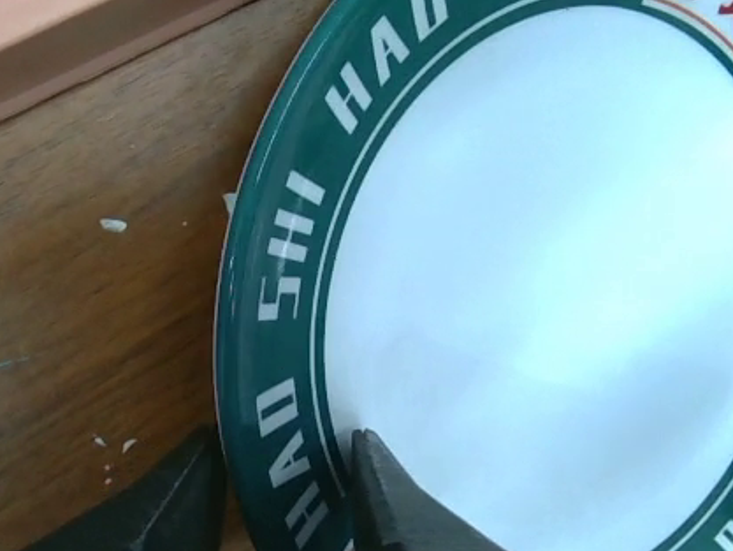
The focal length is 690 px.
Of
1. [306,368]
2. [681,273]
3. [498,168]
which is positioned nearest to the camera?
[306,368]

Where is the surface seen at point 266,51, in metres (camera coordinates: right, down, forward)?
(-0.023, -0.050, 0.157)

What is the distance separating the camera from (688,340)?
0.19 meters

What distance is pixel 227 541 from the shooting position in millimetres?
169

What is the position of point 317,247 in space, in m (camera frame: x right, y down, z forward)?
(-0.010, -0.005, 0.139)

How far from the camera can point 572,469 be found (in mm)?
182

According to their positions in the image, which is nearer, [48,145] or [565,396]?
[48,145]

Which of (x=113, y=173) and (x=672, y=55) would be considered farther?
(x=672, y=55)

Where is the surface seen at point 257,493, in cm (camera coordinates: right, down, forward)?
(-2.1, 4.2, 12.9)

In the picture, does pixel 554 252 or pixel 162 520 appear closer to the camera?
pixel 162 520

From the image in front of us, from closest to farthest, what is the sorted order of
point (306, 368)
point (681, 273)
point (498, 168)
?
1. point (306, 368)
2. point (498, 168)
3. point (681, 273)

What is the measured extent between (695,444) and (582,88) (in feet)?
0.35

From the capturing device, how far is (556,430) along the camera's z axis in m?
0.18

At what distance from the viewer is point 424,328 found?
0.16 meters

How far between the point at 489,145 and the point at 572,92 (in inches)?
0.96

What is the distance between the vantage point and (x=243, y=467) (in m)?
0.13

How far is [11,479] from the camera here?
0.484 feet

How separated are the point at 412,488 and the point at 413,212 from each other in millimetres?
68

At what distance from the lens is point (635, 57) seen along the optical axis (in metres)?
0.17

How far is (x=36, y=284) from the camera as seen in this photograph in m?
0.14

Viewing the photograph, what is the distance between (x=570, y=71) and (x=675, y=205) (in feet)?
0.16

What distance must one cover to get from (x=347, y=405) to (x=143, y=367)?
48 millimetres

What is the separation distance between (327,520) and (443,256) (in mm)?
65
